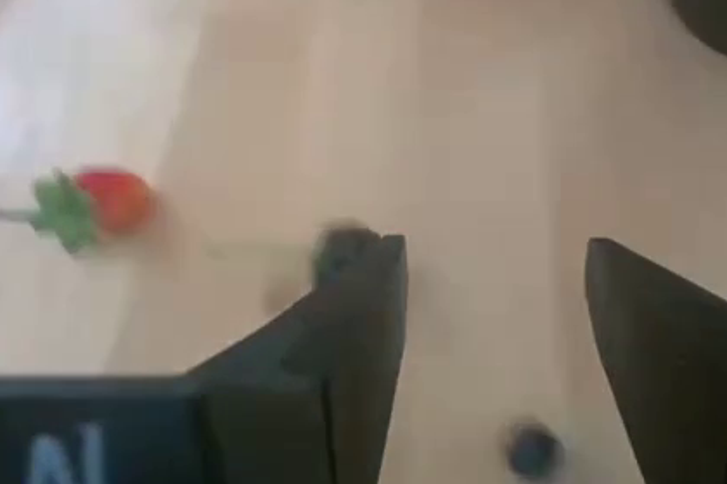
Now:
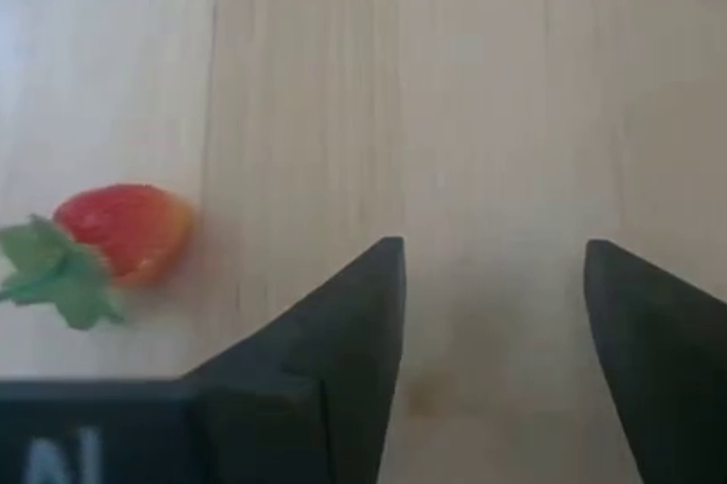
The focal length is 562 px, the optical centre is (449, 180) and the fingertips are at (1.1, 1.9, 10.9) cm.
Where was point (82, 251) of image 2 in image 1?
[84, 200]
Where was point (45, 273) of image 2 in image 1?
[57, 210]
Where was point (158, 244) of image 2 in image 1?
[130, 209]
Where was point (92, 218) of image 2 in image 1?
[93, 182]
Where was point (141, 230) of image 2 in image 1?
[120, 198]
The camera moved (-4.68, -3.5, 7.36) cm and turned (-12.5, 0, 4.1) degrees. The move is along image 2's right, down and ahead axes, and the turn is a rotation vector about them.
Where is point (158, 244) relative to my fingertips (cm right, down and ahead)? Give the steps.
Match in image 1: (130, 209)
Lens distortion: small
Corrected for the turn = (130, 209) rotated by (12.5, 0, -4.1) degrees = (126, 109)
Parallax in y = 109 - 244 = -135 px
Pixels from centre = 109 - 180 = -71 px
Depth = (focal length * move down - pixels from centre * move ahead) / parallax = (562 * (-3.5) - (-71) * 7.36) / (-135) = (-1967 - (-522.56)) / (-135) = -1444.44 / (-135) = 10.7 cm
Right of the camera = (x - centre x) * depth / focal length = (158 - 449) * 10.7 / 562 = -5.5 cm
Down from the camera = (y - centre y) * depth / focal length = (244 - 180) * 10.7 / 562 = 1.2 cm
Offset = (right, down, depth) - fingertips = (-5.5, 1.2, 10.7) - (1.1, 1.9, 10.9) = (-6.6, -0.7, -0.2) cm
Would the fingertips close on that exact spot? no
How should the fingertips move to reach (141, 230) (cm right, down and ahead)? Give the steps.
Match in image 1: (120, 198)
Lens distortion: small
Corrected for the turn = (120, 198) rotated by (12.5, 0, -4.1) degrees = (114, 98)
Parallax in y = 98 - 230 = -132 px
Pixels from centre = 98 - 180 = -82 px
Depth = (focal length * move down - pixels from centre * move ahead) / parallax = (562 * (-3.5) - (-82) * 7.36) / (-132) = (-1967 - (-603.52)) / (-132) = -1363.48 / (-132) = 10.3 cm
Right of the camera = (x - centre x) * depth / focal length = (141 - 449) * 10.3 / 562 = -5.6 cm
Down from the camera = (y - centre y) * depth / focal length = (230 - 180) * 10.3 / 562 = 0.9 cm
Offset = (right, down, depth) - fingertips = (-5.6, 0.9, 10.3) - (1.1, 1.9, 10.9) = (-6.7, -1.0, -0.6) cm
Would the fingertips close on that exact spot? no
